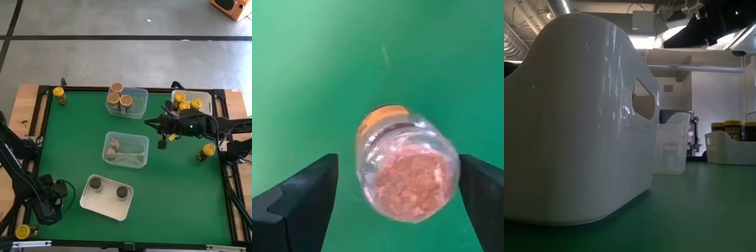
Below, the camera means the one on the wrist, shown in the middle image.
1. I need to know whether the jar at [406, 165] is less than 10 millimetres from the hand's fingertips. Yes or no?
no
